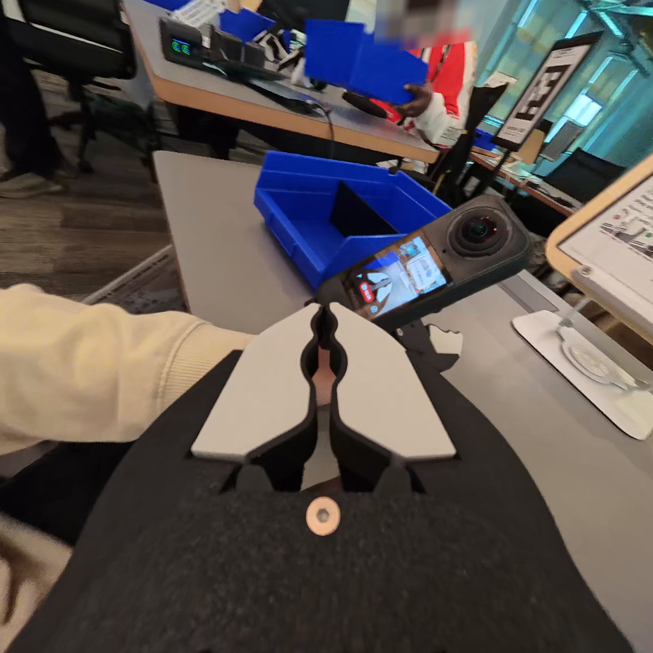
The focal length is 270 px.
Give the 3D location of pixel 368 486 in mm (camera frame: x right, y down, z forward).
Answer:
(34, 129, 221)

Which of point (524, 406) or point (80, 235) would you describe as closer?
point (524, 406)

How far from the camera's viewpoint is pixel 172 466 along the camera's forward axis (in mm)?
60

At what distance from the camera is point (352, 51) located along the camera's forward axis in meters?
0.620

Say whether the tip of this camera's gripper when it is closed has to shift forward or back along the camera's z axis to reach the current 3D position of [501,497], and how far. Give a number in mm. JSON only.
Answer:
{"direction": "back", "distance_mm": 88}

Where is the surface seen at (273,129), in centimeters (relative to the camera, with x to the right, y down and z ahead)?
(-12.0, -45.0, 62.7)

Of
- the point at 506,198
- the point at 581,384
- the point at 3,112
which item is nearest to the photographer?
the point at 581,384

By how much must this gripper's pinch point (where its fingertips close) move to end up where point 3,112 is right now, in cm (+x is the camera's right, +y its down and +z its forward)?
(-140.9, -92.5, 105.2)

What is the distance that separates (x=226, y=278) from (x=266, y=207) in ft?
0.423

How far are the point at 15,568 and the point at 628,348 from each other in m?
1.805

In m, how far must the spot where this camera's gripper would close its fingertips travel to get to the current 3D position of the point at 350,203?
0.380

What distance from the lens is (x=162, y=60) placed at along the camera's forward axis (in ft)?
1.784

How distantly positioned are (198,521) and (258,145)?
57.47 inches

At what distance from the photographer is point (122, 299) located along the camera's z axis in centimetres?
55.7

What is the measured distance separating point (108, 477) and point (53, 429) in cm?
13.6

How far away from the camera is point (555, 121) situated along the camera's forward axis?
4716mm

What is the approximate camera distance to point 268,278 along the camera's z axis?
0.363 m

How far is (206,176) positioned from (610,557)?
72.0 centimetres

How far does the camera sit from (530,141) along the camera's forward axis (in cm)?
218.1

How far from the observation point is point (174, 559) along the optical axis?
44mm

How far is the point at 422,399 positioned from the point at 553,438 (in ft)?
1.209

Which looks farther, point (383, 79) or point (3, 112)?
point (3, 112)

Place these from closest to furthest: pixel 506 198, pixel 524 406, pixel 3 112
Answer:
pixel 524 406 < pixel 3 112 < pixel 506 198

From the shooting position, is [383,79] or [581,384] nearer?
[581,384]

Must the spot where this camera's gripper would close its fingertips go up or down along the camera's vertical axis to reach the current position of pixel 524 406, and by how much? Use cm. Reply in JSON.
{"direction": "down", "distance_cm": 11.1}

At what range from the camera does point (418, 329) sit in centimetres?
20.1

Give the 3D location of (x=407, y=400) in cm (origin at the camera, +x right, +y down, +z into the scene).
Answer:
(2.3, 2.1, 7.7)
